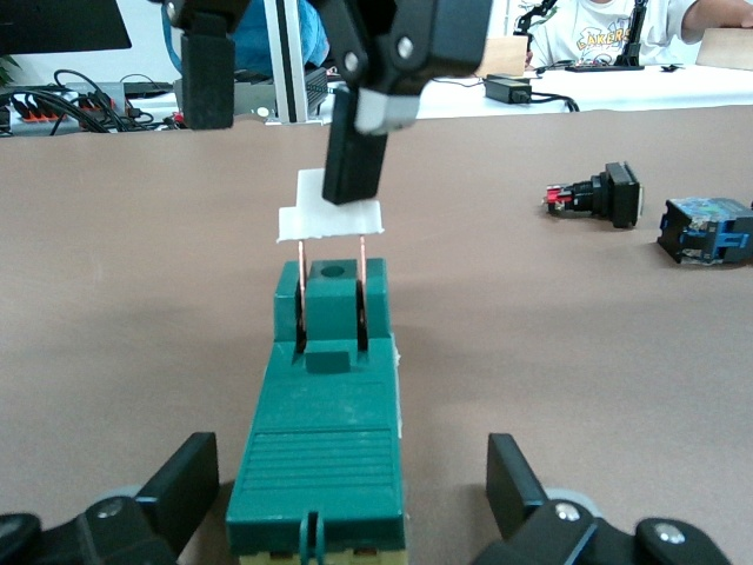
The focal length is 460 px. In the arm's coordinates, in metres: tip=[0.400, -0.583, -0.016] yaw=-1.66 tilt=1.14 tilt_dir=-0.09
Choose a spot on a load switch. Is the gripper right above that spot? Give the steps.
Load switch: pixel (324, 443)
Where the gripper would land: (351, 460)
Offset right in the picture ≈ -0.004 m
Offset up in the picture ≈ -0.024 m (as if seen from straight overhead; perspective puts the point's pixel above the landing spot)
Picture right, in the arm's axes = (cos(yaw), sin(yaw)) = (cos(-1.66), sin(-1.66)) = (-0.089, -0.996)
Picture up, in the arm's axes = (-sin(yaw), cos(yaw)) = (0.996, -0.089)
Move = offset right * picture right + offset up * picture up = -0.004 * (-0.089, -0.996) + (-0.024) * (0.996, -0.089) = (-0.024, 0.006) m
Goal = tip + move = (0.400, -0.583) + (-0.024, 0.006) = (0.376, -0.577) m
Length of the move = sqrt((-0.024)^2 + 0.006^2) = 0.025 m
Lined up (within 0.02 m)? 0.025 >= 0.02, so no
